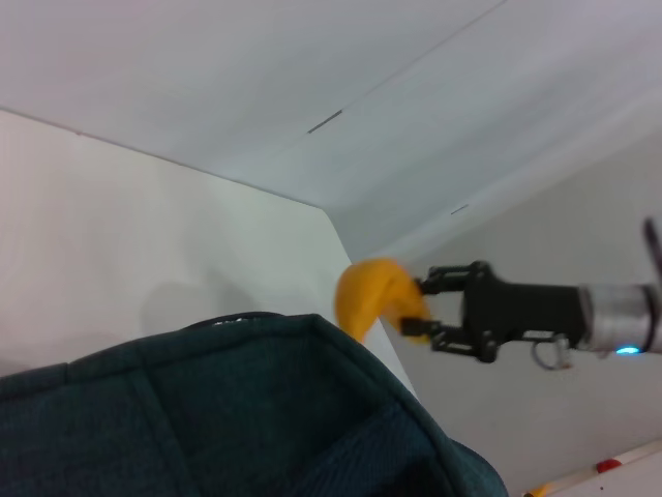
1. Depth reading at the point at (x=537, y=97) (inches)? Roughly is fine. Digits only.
33
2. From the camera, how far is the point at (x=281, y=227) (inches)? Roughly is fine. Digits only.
29
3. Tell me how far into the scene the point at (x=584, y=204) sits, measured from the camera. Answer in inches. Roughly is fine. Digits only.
55
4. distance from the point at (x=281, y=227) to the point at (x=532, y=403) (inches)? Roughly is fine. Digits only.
38
